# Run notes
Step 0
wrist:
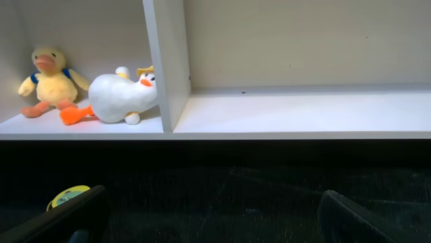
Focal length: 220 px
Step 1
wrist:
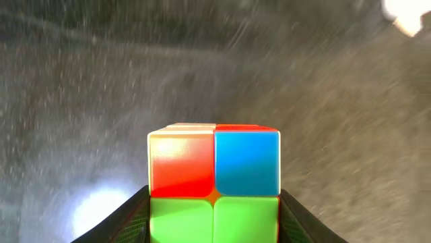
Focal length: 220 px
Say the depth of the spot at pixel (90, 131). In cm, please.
18.6
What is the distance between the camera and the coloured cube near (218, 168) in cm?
8.5
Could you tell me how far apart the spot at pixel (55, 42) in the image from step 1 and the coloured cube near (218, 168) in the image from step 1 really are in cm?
19.6
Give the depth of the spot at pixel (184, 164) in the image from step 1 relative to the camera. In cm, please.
8.5
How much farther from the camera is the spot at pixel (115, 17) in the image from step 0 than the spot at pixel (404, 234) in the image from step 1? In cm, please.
23.6
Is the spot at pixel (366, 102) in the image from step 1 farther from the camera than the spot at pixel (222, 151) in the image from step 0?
No.
